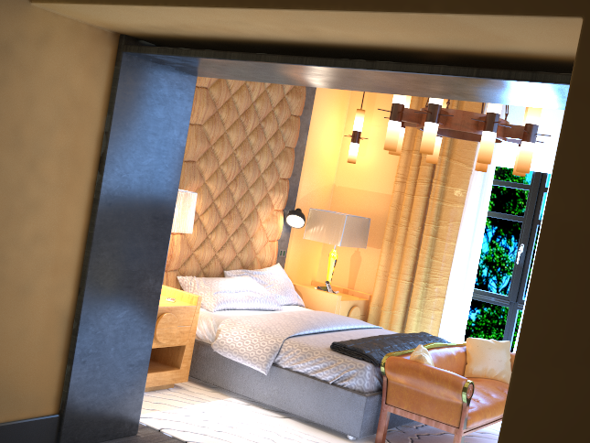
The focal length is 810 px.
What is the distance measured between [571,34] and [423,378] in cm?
305

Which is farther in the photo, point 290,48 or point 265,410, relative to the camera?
point 265,410

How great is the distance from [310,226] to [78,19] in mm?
4058

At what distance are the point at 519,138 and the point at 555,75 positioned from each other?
253cm

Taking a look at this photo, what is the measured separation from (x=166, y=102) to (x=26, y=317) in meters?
1.37

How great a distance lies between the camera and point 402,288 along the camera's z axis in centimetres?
762

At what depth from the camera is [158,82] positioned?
4393 mm

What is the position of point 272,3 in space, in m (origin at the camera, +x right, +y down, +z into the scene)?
(-0.08, -0.78, 2.95)

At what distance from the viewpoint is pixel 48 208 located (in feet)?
13.0

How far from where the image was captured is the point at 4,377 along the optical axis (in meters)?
3.92

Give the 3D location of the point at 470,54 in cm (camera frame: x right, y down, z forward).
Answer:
(67, -63, 311)

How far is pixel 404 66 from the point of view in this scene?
3248 mm

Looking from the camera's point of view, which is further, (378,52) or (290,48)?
(290,48)

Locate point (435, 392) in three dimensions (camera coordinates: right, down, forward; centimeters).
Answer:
(89, 108, 512)

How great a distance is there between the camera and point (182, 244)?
21.3 ft

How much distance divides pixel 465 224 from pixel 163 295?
2.92m

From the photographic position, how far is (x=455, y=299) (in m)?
7.41

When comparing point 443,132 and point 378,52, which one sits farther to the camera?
point 443,132

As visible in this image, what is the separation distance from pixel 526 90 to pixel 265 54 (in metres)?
1.16

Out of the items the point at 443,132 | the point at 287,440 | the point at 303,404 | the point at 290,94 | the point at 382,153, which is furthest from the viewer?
the point at 382,153

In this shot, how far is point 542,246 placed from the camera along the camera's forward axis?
2.34m

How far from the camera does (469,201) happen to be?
7381 mm

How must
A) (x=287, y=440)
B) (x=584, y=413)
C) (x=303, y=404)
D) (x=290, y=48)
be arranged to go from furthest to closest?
(x=303, y=404)
(x=287, y=440)
(x=290, y=48)
(x=584, y=413)
